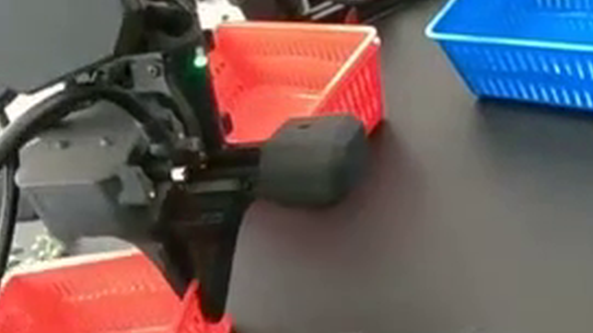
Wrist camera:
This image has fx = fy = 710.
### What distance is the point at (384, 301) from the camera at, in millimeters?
~378 mm

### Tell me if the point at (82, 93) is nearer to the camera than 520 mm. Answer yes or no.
yes

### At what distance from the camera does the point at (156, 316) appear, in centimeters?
~43.2 cm

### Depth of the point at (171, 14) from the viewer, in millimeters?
~304 mm

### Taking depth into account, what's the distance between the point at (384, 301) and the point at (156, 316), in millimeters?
~144 mm

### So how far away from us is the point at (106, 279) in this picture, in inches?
~16.8 in

